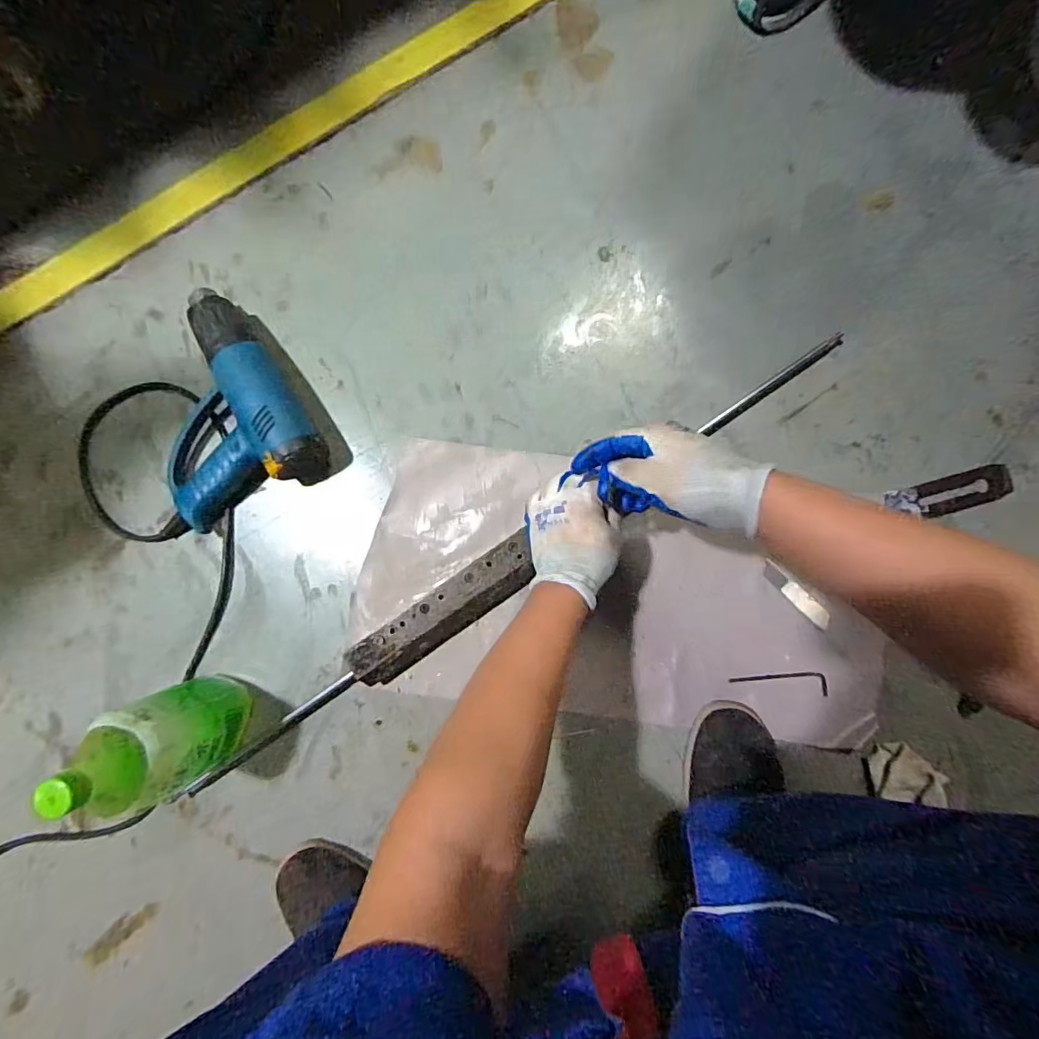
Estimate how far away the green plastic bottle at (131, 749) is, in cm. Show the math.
Edge pixels: (31, 802), (254, 707)
Actual size ≈ 23.8 cm
Size in the image = √((254 − 31)² + (802 − 707)²) = 242 px
Focal length ≈ 520 px
Distance from the camera = focal length × actual size ÷ size in the image = 520 × 23.8 ÷ 242 = 51.1 cm
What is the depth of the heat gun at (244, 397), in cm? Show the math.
Edge pixels: (208, 290), (208, 533)
Actual size ≈ 28.2 cm
Size in the image = 533 − 290 = 243 px
Distance from the camera = focal length × actual size ÷ size in the image = 520 × 28.2 ÷ 243 = 60.3 cm
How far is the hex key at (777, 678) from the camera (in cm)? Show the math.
Edge pixels: (728, 679), (828, 693)
Actual size ≈ 12.0 cm
Size in the image = √((828 − 728)² + (693 − 679)²) = 101 px
Distance from the camera = focal length × actual size ÷ size in the image = 520 × 12.0 ÷ 101 = 61.8 cm
